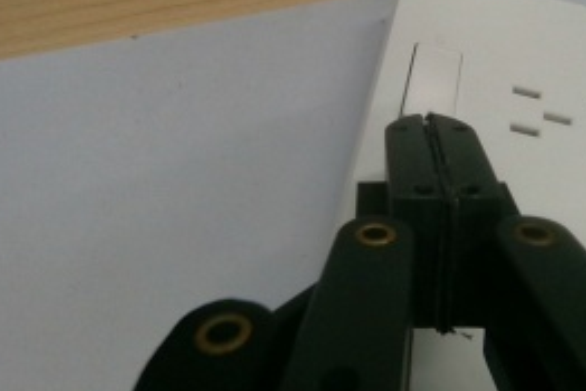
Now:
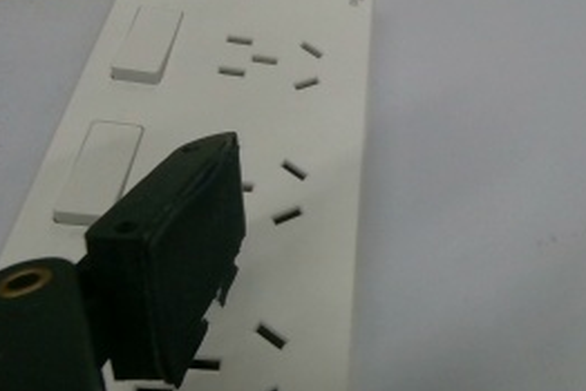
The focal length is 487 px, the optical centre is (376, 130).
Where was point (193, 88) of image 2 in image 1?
[487, 146]
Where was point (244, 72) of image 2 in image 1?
[539, 132]
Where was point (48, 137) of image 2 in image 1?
[301, 178]
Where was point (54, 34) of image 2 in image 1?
[299, 61]
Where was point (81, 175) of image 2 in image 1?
hidden
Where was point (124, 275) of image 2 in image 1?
on the gripper
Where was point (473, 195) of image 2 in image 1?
out of view
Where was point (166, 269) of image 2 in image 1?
on the gripper
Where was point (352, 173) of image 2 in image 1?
out of view
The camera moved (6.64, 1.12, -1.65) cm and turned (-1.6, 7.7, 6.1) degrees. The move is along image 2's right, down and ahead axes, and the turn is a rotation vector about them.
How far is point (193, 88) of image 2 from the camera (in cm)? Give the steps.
In image 1: (487, 146)
Lens distortion: small
Corrected for the turn = (487, 146) rotated by (1.6, -7.7, -6.1) degrees = (420, 124)
Disparity in x = 420 − 193 = 227 px
Pixels from centre = 420 − 376 = 44 px
Depth = (focal length × move right − pixels from centre × move ahead) / disparity = (487 × 6.64 − 44 × (-1.65)) / 227 = (3233.68 − (-72.6)) / 227 = 3306.28 / 227 = 14.6 cm
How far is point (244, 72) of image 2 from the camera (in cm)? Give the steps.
In image 1: (539, 132)
Lens distortion: small
Corrected for the turn = (539, 132) rotated by (1.6, -7.7, -6.1) degrees = (468, 105)
Disparity in x = 468 − 244 = 224 px
Pixels from centre = 468 − 376 = 92 px
Depth = (focal length × move right − pixels from centre × move ahead) / disparity = (487 × 6.64 − 92 × (-1.65)) / 224 = (3233.68 − (-151.8)) / 224 = 3385.48 / 224 = 15.1 cm
